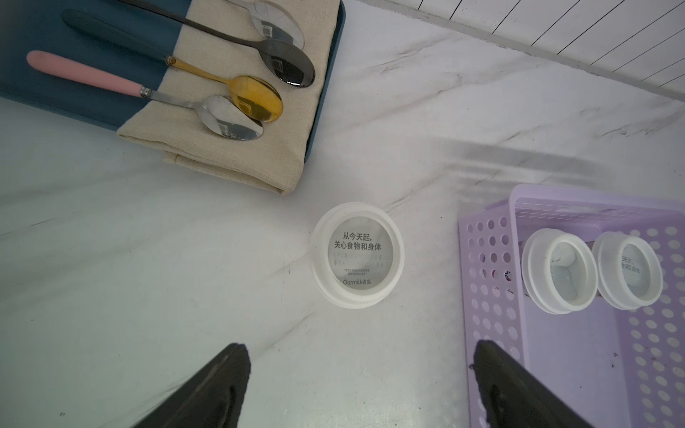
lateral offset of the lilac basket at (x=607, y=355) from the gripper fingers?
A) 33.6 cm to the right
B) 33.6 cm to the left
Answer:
A
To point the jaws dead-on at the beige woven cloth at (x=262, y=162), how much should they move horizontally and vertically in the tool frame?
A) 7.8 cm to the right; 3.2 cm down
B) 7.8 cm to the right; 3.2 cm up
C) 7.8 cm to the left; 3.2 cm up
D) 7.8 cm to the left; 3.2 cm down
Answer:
C
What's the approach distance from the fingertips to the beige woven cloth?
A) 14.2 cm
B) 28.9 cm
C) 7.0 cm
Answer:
A
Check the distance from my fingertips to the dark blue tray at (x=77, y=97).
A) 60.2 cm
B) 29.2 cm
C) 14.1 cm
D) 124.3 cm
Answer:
B
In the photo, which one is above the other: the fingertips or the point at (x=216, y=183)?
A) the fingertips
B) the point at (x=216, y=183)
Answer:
B
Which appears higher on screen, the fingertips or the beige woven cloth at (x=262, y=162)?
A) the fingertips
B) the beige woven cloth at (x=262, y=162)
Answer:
B
